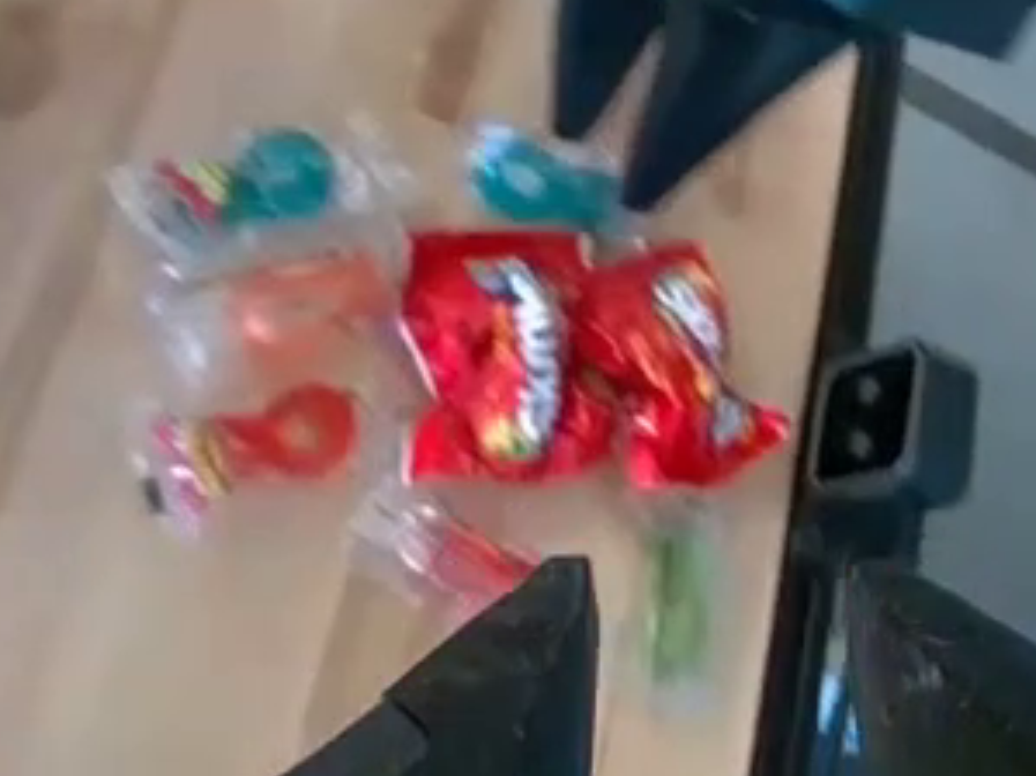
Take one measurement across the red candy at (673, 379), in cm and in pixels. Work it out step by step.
Real size: about 7.4 cm
Opposite edges: (614, 263), (724, 479)
Size in pixels = sqrt((724 - 614)^2 + (479 - 263)^2) = 242 px
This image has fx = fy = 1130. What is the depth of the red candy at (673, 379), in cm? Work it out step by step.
Distance from the camera = focal length * real size / size in pixels = 1130 * 7.4 / 242 = 34.6 cm
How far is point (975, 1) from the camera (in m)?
0.222
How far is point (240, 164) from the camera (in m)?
0.305
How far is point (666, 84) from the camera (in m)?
0.277
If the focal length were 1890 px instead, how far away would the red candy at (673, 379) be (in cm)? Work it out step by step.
Distance from the camera = focal length * real size / size in pixels = 1890 * 7.4 / 242 = 57.8 cm
